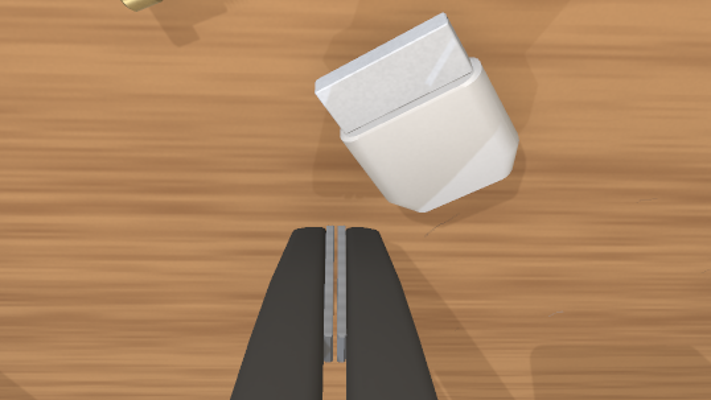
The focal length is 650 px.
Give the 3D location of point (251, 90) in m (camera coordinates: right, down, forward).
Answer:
(-0.020, -0.021, 0.123)

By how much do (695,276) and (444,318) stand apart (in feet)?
0.207

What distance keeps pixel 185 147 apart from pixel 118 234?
0.031 m

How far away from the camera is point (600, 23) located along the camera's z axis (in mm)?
115

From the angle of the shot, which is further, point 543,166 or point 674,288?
point 674,288

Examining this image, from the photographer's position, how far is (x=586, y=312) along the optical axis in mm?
170

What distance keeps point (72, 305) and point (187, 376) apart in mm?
40

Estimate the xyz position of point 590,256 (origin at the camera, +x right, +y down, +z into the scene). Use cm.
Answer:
(5.6, 1.4, 15.6)

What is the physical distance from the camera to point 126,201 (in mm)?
140

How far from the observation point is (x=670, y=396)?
19.9cm

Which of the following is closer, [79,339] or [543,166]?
[543,166]

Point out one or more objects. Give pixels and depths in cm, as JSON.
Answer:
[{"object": "plug", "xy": [422, 118], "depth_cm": 11.7}]

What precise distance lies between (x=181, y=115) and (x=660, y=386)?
16.0 centimetres

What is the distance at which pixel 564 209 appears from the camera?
14.5 cm

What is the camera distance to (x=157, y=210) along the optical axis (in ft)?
0.467

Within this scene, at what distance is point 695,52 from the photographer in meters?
0.120

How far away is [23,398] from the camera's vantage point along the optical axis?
19.0 centimetres
